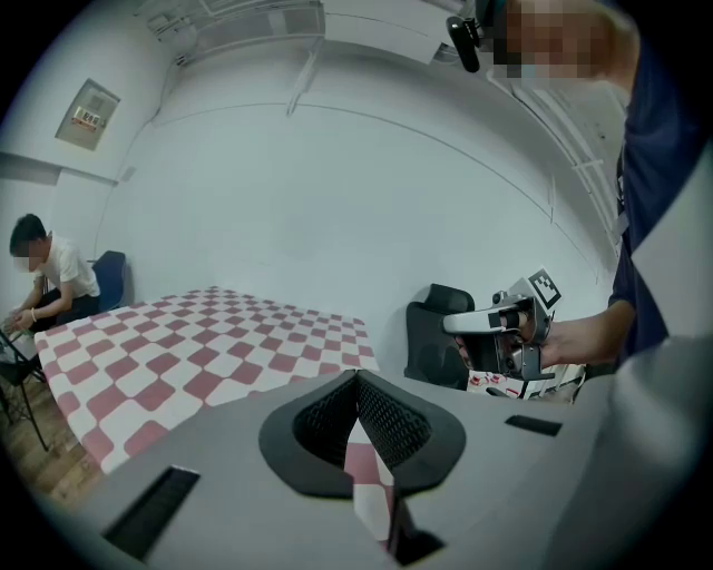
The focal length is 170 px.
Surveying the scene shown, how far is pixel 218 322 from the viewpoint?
1.777 ft

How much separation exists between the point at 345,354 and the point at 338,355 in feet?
0.112

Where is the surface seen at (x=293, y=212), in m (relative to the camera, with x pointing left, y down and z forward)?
(0.373, -0.439, 0.922)

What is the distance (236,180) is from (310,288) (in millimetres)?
876

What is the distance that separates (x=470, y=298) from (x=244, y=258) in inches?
57.00

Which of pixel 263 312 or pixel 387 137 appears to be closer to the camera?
pixel 263 312

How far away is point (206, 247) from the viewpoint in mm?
891

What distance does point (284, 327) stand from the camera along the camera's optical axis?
677 millimetres

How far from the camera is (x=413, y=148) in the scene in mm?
922

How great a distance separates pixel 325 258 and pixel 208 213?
880 mm

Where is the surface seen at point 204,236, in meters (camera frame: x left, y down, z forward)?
(1.019, -0.329, 0.879)

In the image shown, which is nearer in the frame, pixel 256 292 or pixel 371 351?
pixel 371 351

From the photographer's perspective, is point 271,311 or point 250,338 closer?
point 250,338

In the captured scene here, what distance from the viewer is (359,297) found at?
102.4cm

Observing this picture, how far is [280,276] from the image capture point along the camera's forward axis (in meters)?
0.967

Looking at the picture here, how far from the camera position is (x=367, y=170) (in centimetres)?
92.3

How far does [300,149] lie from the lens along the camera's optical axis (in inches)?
34.15

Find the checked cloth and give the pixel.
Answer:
(167,345)
